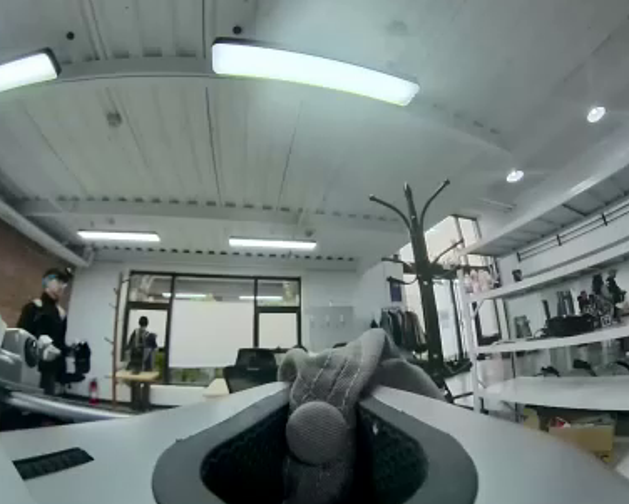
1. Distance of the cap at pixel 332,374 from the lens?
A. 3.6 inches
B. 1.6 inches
A.
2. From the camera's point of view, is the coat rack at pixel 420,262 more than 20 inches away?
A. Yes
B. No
A.
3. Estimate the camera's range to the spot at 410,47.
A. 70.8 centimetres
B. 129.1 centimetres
B.
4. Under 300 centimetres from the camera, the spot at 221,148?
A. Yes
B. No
A.
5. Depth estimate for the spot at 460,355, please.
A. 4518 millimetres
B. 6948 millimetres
A.
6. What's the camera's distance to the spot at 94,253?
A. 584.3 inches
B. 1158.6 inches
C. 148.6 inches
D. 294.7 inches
C.
